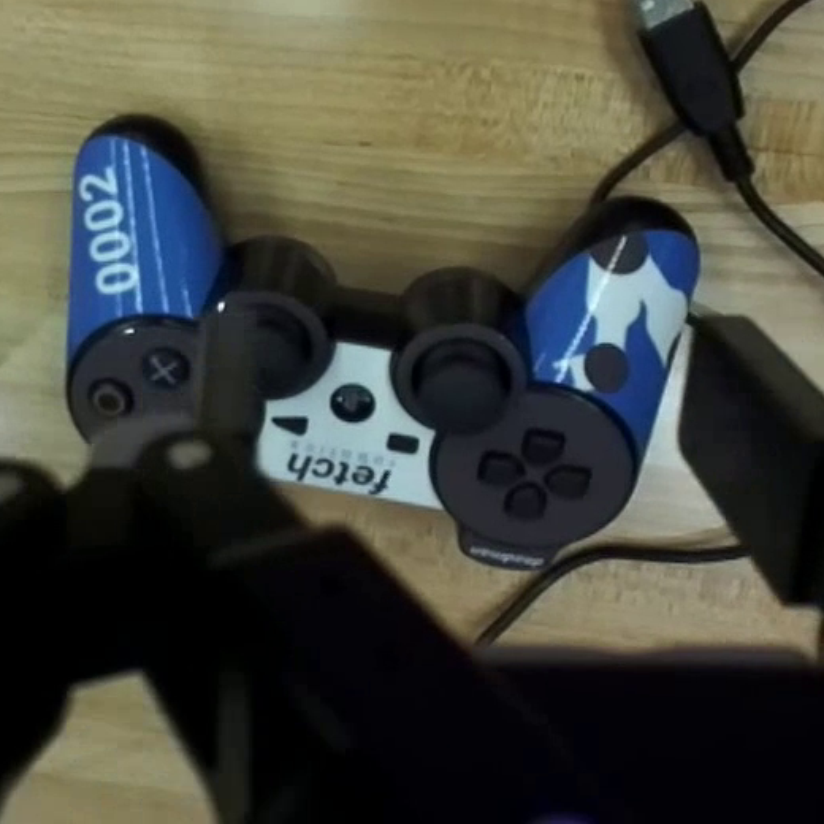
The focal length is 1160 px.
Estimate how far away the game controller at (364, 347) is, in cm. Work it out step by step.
Real size ≈ 13.9 cm
Edges: (68, 299), (661, 397)
Apparent size = √((661 − 68)² + (397 − 299)²) = 601 px
Distance = focal length × real size ÷ apparent size = 1160 × 13.9 ÷ 601 = 26.8 cm
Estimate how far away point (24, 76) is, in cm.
30.3
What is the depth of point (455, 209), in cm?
30.5
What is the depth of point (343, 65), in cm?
29.5
